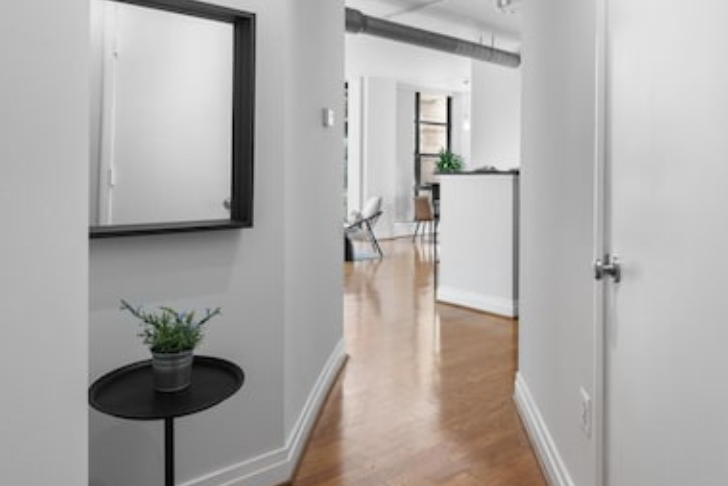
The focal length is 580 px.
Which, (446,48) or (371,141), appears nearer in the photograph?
(446,48)

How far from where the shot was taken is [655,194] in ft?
3.99

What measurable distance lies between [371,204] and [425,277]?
2352 millimetres

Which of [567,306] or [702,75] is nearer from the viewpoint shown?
[702,75]

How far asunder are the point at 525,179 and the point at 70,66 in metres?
2.31

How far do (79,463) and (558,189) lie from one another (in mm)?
1737

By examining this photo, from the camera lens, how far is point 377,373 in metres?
3.37

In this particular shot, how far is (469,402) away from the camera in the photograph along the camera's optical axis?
9.75 ft

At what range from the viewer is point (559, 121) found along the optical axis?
2.10m

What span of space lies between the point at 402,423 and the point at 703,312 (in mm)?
1890

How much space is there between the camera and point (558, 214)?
2.15 meters

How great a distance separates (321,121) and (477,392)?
163 cm

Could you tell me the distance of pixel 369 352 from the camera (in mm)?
3783

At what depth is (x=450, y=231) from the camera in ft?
16.9

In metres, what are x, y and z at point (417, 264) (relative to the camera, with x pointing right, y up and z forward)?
(0.71, -0.25, 7.46)

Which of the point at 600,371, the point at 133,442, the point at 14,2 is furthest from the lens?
the point at 133,442

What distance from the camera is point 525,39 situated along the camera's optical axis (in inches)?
111

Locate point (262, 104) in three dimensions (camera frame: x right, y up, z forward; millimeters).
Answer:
(-363, 504, 2071)

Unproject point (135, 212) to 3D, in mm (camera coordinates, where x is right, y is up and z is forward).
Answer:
(-705, 101, 1832)

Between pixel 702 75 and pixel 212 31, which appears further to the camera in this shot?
pixel 212 31

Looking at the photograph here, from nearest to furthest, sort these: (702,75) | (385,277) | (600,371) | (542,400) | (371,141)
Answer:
(702,75) < (600,371) < (542,400) < (385,277) < (371,141)

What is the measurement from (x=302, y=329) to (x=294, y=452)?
19.7 inches

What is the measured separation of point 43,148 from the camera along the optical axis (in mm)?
902
